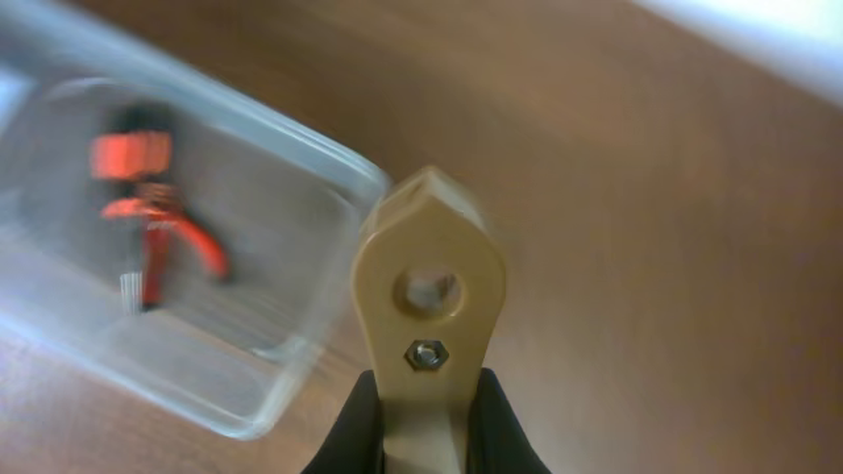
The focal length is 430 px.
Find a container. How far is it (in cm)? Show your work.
Location: (215, 354)
Edge pixels: (77, 362), (208, 80)
Apparent size = √((208 - 77)² + (362 - 80)²) = 311 px
True size ≈ 25.7 cm
Distance = focal length · true size / apparent size = 430 · 25.7 / 311 = 35.5 cm
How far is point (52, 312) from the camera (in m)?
0.35
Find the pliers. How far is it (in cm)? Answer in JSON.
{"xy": [133, 149], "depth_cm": 35.7}
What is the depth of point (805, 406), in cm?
35.0
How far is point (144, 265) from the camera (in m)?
0.35
